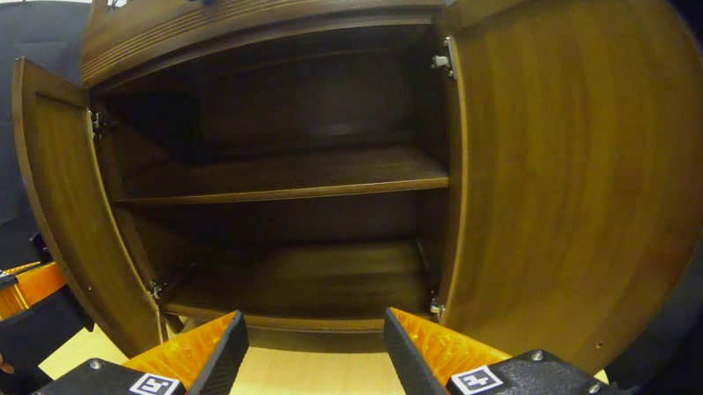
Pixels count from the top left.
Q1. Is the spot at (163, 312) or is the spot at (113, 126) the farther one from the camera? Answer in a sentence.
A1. The spot at (163, 312) is more distant.

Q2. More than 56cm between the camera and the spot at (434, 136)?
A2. no

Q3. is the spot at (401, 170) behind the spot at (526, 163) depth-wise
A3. yes

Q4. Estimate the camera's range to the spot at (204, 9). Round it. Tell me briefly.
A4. 25cm or so.

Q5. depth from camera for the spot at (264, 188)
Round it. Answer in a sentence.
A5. I'd estimate 38cm.

